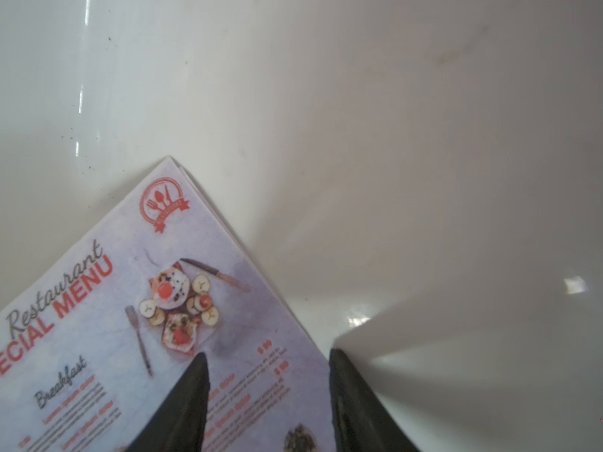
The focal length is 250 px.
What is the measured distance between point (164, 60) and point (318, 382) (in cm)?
13.3

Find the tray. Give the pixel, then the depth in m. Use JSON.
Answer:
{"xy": [394, 156], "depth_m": 0.071}

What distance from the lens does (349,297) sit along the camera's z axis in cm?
9.1

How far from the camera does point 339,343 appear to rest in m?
0.099

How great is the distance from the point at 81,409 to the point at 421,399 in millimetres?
130

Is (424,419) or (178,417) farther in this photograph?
(424,419)

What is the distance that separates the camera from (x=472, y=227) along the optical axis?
67 mm

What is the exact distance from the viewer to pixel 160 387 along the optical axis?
96 millimetres

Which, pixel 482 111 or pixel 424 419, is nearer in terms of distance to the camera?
pixel 482 111

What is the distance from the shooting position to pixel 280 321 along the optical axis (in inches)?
3.87

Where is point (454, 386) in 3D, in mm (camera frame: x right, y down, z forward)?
(45, 45, 83)

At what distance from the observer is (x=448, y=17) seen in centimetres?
5.7

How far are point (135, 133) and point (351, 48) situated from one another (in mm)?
105

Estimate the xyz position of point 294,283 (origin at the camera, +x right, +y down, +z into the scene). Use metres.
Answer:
(-0.004, 0.021, 0.100)

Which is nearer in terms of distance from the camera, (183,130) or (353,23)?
(353,23)

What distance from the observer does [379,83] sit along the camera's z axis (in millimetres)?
67

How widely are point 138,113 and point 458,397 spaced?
0.160m

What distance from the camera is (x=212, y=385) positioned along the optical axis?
0.095 meters
